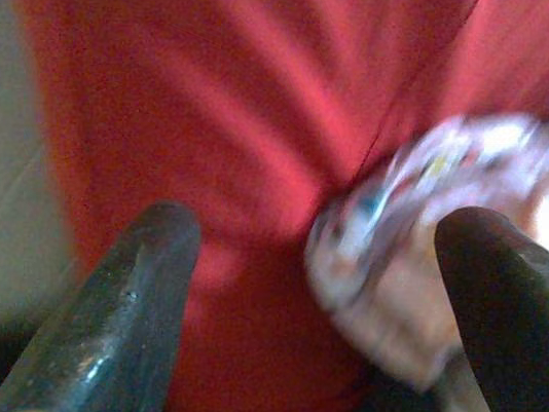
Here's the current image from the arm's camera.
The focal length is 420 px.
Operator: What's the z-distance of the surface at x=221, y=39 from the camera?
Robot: From the look of it, the surface at x=221, y=39 is 22.4 cm from the camera.
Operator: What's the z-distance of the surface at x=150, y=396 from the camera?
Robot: From the look of it, the surface at x=150, y=396 is 7.0 cm from the camera.
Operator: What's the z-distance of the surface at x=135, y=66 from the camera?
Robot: From the look of it, the surface at x=135, y=66 is 22.5 cm from the camera.
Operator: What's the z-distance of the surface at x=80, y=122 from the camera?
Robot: From the look of it, the surface at x=80, y=122 is 25.1 cm from the camera.
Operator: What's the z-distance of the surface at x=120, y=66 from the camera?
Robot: From the look of it, the surface at x=120, y=66 is 22.5 cm from the camera.
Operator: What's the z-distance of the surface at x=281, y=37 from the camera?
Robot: From the look of it, the surface at x=281, y=37 is 23.6 cm from the camera.
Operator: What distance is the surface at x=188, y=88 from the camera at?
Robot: Measured from the camera, the surface at x=188, y=88 is 24.1 cm away.
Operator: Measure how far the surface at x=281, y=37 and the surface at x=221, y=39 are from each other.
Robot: The actual distance between the surface at x=281, y=37 and the surface at x=221, y=39 is close to 3.5 cm.
